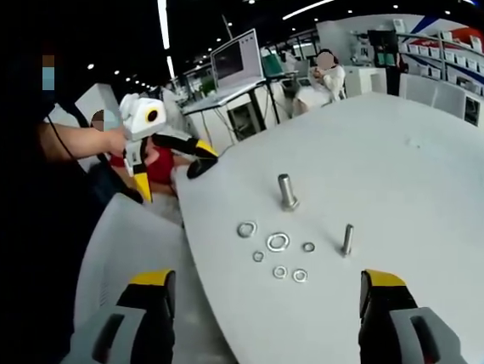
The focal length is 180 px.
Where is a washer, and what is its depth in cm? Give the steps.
Location: (273, 247)
Edge pixels: (267, 242), (289, 242)
Size in the image = 289 - 267 = 22 px
Real size: about 3.5 cm
Depth = focal length * real size / size in the image = 180 * 3.5 / 22 = 28.6 cm
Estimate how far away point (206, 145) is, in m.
0.332
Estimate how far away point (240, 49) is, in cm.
62.3
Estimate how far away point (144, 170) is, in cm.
23.6
